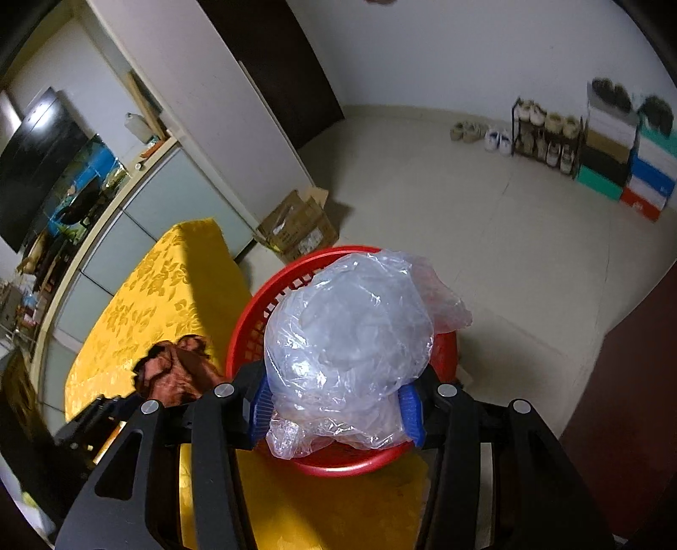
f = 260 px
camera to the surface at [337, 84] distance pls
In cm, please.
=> 181.7 cm
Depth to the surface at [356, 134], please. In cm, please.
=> 176.8 cm
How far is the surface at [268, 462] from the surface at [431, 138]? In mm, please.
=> 1743 mm
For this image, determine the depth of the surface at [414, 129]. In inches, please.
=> 60.6 in
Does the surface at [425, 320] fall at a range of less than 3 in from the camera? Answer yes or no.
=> no
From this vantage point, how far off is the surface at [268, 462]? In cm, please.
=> 16.9 cm
